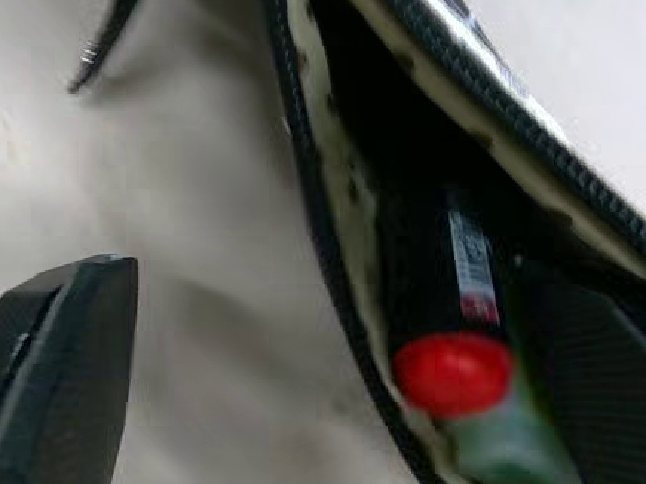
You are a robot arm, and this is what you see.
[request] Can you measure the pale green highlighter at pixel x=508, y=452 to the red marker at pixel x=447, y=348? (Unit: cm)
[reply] 2.0 cm.
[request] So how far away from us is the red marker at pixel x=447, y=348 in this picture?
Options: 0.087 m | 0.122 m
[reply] 0.087 m
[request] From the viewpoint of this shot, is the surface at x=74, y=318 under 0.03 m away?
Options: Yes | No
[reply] No
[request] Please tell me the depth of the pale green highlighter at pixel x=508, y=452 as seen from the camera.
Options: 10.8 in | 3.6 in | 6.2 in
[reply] 3.6 in
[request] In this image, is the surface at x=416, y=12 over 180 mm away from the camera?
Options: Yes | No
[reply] No
